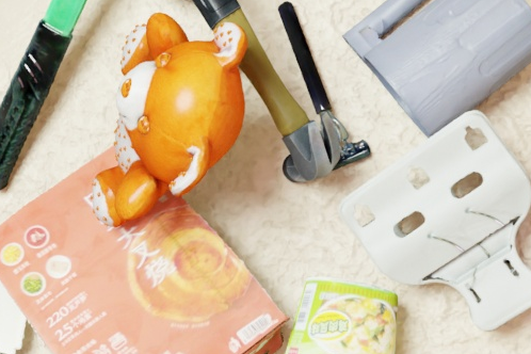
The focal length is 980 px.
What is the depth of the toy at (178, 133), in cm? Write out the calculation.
Edge pixels: (165, 14), (115, 226)
Actual size ≈ 16.1 cm
Size in the image = √((165 - 115)² + (226 - 14)²) = 218 px
Depth = focal length · actual size / size in the image = 980 · 16.1 / 218 = 72.4 cm
